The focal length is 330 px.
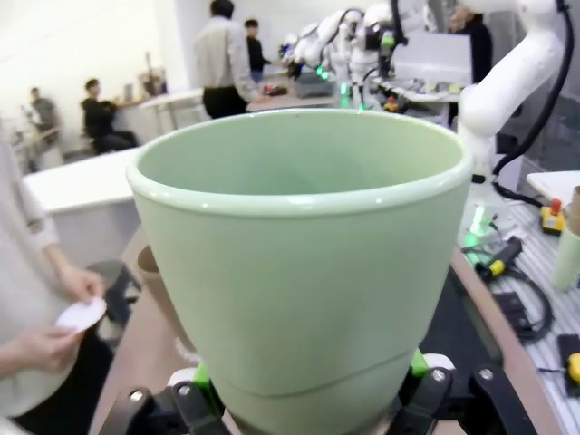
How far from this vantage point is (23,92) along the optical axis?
3.48m

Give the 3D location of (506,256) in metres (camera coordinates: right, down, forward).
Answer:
(0.517, 0.082, 0.667)

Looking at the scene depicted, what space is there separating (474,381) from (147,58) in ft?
13.63

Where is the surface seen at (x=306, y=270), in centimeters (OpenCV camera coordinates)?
(0.3, 0.8, 5.5)

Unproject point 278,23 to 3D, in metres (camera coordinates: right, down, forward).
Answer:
(-0.156, -2.887, 4.176)

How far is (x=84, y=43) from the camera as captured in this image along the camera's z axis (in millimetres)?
3314

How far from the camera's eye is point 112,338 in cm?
145.1

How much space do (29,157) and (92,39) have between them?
1.83 m

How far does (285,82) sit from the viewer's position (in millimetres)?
2375

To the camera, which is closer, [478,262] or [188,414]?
[188,414]

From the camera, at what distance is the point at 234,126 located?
4.26 inches

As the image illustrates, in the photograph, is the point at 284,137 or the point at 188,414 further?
the point at 284,137

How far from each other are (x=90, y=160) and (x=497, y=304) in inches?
69.31

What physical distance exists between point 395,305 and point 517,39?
403.6 centimetres

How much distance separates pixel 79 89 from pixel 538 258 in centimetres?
499.4

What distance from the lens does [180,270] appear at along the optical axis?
64 mm

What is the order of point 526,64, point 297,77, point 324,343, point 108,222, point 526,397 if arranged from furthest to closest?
1. point 297,77
2. point 108,222
3. point 526,64
4. point 526,397
5. point 324,343

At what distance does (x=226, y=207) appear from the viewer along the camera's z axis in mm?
51

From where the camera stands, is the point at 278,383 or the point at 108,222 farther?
the point at 108,222

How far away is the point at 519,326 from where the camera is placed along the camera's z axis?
524mm

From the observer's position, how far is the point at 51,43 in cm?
321.2

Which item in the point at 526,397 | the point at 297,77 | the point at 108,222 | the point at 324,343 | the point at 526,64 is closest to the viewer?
the point at 324,343

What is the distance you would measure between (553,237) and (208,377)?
1040 millimetres
